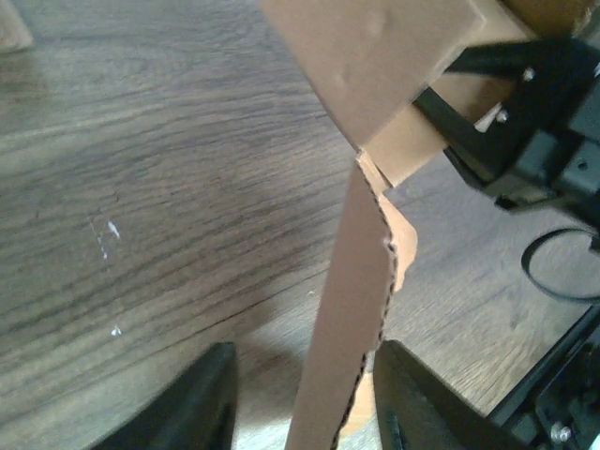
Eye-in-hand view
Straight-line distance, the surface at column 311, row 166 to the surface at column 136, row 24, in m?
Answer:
0.174 m
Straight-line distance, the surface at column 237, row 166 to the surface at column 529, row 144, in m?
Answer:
0.197 m
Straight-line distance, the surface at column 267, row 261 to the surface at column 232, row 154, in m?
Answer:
0.087 m
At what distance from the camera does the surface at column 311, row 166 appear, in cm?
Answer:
31.1 cm
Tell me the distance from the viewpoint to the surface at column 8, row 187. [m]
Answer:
0.216 m
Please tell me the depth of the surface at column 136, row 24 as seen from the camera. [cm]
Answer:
27.9 cm
